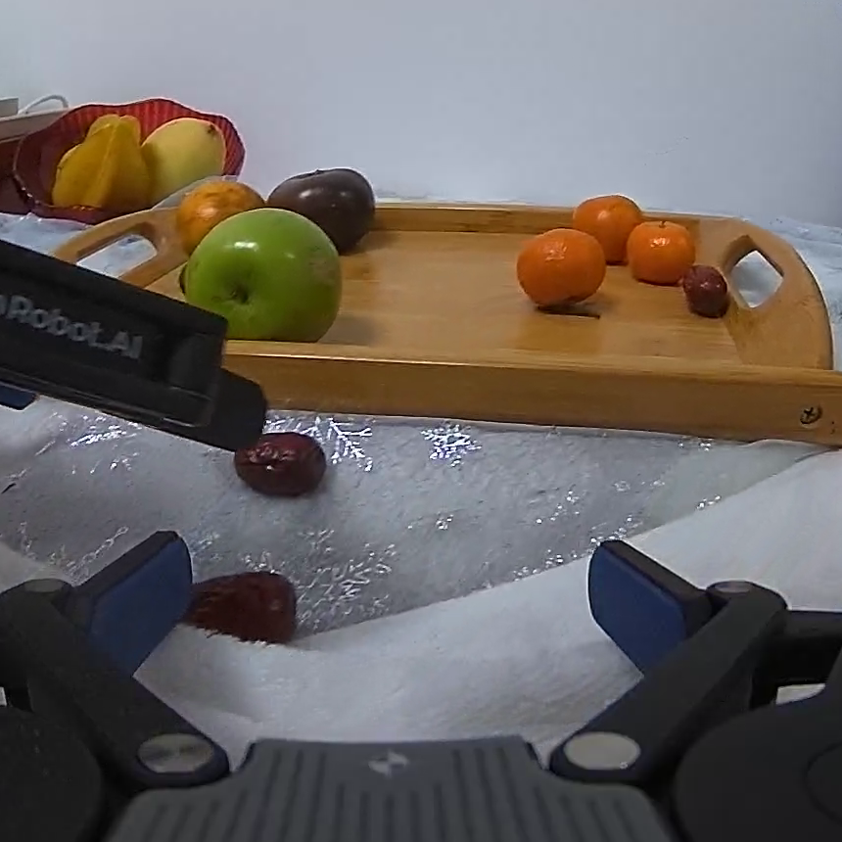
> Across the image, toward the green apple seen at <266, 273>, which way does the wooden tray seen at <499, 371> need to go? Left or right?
left
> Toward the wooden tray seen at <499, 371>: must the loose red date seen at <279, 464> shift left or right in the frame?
right
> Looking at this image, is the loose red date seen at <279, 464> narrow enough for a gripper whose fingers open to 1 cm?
no
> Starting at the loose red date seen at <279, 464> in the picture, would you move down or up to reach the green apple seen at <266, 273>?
up
